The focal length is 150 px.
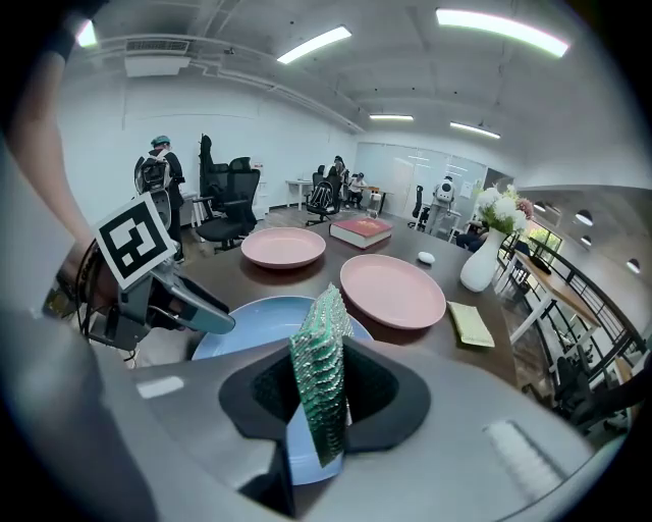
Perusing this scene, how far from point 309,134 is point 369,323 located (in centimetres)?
474.3

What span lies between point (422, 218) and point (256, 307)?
4.264 m

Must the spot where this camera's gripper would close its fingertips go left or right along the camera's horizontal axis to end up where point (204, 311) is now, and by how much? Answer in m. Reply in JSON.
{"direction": "left", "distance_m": 0.134}

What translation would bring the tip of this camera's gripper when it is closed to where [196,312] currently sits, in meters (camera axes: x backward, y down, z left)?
(-0.033, 0.002, 0.140)

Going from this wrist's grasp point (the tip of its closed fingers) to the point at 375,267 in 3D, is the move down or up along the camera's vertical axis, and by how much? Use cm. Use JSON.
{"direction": "up", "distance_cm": 4.2}

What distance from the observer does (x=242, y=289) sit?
312 mm

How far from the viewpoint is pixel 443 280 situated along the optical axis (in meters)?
0.414

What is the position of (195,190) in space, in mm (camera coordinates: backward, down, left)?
(-2152, -1343, 2392)

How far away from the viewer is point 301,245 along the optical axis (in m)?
0.501

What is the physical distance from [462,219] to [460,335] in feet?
16.682

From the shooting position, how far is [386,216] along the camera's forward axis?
437.8 cm

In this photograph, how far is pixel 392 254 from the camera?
0.529 metres

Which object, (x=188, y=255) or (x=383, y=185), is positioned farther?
(x=383, y=185)

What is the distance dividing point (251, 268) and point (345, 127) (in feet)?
19.345

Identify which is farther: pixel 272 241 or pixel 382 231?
pixel 382 231

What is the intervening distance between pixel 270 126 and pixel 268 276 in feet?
13.007

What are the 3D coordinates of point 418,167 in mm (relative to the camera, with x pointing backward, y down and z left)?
(-3768, -2866, -2743)

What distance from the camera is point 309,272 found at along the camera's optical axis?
0.391 metres

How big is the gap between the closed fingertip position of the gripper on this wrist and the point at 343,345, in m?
0.025

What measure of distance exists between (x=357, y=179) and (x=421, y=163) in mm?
2038

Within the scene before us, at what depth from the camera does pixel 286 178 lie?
3.550 meters

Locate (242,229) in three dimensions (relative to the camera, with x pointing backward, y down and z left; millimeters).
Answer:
(-1388, -331, 816)

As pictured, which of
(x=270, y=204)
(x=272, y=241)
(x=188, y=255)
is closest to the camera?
(x=272, y=241)

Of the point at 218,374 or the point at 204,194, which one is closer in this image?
the point at 218,374

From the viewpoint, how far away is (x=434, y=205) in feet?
9.319

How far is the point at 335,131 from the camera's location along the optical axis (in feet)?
12.743

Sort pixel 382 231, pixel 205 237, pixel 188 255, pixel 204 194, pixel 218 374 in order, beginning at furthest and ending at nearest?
pixel 204 194
pixel 188 255
pixel 205 237
pixel 382 231
pixel 218 374
